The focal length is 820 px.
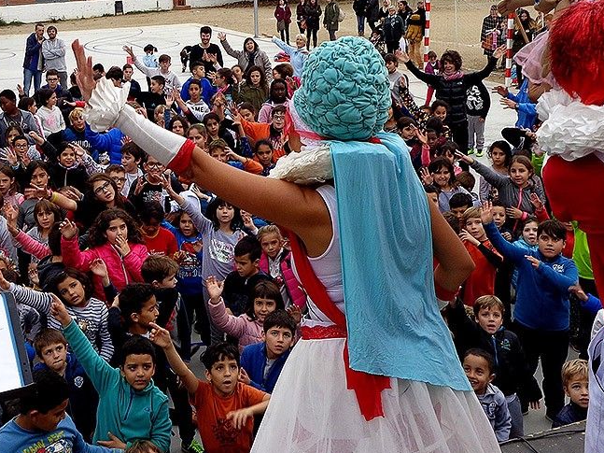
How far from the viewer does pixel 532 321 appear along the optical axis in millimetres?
5238

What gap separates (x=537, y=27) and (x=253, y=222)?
681 cm

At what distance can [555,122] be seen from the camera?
2118mm

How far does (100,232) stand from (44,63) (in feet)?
37.1

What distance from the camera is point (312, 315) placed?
92.4 inches

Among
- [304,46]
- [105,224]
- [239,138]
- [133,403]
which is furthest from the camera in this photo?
[304,46]

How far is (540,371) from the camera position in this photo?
6.05 meters

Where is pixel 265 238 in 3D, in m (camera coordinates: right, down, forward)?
(-0.25, 0.08, 5.55)

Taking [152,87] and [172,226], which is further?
[152,87]

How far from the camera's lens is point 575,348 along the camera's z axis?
614cm

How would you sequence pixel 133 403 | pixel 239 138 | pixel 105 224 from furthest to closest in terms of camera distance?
pixel 239 138, pixel 105 224, pixel 133 403

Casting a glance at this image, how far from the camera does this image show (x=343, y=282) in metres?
2.24

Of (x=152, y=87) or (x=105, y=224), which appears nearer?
(x=105, y=224)

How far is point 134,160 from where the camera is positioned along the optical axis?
759cm

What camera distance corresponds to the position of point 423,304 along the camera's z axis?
235cm

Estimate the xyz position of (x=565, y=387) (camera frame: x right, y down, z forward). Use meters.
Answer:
(1.43, 0.88, 4.71)

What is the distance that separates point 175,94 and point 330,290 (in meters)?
8.69

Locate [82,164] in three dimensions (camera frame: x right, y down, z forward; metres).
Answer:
(-2.14, -0.60, 7.86)

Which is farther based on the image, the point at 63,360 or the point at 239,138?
the point at 239,138

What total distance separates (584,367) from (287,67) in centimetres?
804

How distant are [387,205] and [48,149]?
7.09 m

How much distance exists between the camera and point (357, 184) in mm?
2184

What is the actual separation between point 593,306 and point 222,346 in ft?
8.20
